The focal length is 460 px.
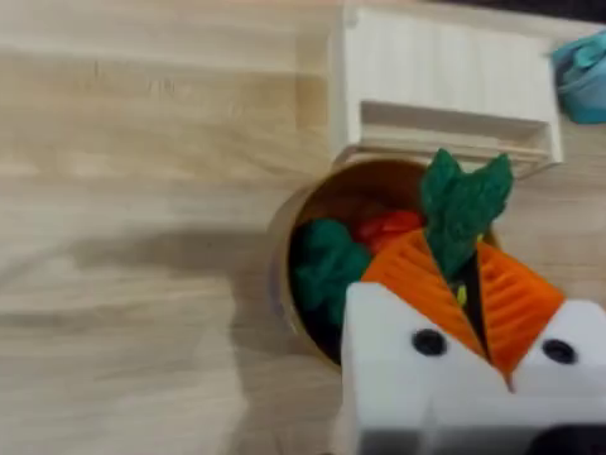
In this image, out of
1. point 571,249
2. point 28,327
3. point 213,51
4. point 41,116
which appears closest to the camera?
point 28,327

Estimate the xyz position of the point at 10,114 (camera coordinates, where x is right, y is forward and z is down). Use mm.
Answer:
(-198, 326, -77)

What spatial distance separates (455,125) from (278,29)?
0.17m

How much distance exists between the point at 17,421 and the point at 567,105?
20.12 inches

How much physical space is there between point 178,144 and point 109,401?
0.596ft

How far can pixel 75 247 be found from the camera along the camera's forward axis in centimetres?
31.8

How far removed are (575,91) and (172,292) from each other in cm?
39.1

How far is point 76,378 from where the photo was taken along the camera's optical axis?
0.30m

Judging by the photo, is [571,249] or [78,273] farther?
[571,249]

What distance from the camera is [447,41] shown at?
1.181ft

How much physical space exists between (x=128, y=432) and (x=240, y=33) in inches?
12.02

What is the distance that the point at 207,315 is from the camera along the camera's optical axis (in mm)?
328

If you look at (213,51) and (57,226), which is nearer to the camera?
(57,226)

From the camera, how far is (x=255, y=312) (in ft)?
1.10

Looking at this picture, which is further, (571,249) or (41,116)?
(571,249)

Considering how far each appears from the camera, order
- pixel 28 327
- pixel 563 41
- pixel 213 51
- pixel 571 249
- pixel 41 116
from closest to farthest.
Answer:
1. pixel 28 327
2. pixel 41 116
3. pixel 213 51
4. pixel 571 249
5. pixel 563 41

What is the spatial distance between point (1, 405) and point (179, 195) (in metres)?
0.17

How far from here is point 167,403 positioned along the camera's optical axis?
1.021ft

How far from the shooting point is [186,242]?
33.4 centimetres

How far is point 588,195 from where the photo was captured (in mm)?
426

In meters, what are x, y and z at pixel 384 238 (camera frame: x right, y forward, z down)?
(0.055, 0.305, 0.007)

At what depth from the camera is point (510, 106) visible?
361 mm

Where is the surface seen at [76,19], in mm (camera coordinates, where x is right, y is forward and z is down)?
(-166, 351, -153)
